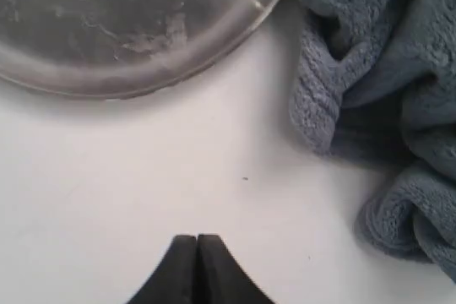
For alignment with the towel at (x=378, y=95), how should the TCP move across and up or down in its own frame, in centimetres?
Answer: right 9.9, up 3.1
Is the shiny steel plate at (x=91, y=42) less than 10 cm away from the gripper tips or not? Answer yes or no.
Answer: no
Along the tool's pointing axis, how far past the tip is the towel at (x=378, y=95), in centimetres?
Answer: 12.7
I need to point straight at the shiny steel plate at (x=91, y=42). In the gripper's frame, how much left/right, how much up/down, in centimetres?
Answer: left 6.3, up 5.7
